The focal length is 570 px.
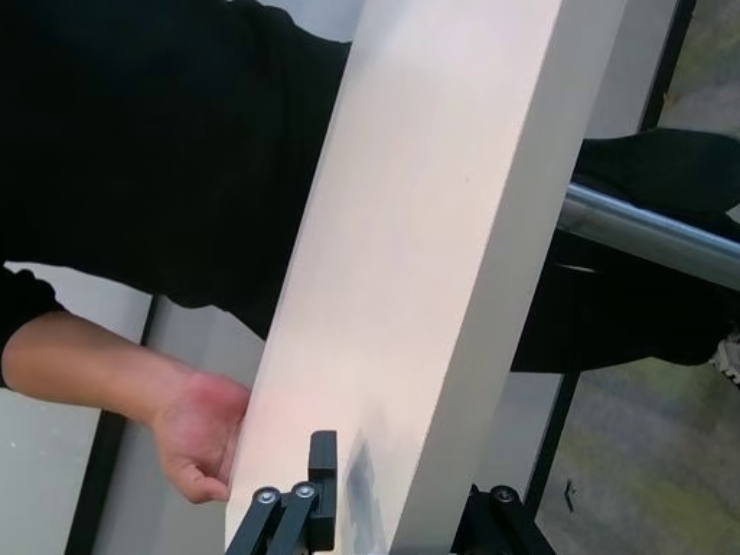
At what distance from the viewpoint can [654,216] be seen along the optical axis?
1.163 feet

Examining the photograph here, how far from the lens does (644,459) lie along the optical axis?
3.657ft

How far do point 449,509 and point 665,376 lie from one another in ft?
3.772

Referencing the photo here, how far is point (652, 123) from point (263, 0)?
0.933 m

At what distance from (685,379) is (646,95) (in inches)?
27.45

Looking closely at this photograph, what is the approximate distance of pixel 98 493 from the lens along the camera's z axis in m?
1.144

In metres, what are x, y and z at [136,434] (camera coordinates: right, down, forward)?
(-0.499, 0.335, 1.167)

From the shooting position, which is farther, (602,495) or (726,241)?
(602,495)

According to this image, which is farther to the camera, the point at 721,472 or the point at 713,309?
the point at 721,472

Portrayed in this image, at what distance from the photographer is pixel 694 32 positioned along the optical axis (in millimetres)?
1343

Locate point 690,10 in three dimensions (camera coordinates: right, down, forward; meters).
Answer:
(0.743, -0.619, 1.372)

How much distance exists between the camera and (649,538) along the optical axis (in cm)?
104.3

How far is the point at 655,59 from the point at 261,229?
1193 millimetres

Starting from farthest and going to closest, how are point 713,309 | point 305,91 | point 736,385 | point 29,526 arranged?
point 29,526 > point 736,385 > point 713,309 > point 305,91

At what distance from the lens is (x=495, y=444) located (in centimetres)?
140.5

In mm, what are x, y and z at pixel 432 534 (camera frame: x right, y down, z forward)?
(14, 60, 130)

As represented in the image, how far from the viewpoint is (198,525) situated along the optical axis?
1.214m

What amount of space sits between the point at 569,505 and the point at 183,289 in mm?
1045

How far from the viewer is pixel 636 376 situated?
3.936ft

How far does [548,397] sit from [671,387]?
13.65 inches

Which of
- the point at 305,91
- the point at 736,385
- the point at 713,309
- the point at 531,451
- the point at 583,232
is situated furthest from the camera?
the point at 531,451

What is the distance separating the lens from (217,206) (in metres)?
0.579

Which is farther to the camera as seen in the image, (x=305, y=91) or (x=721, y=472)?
(x=721, y=472)
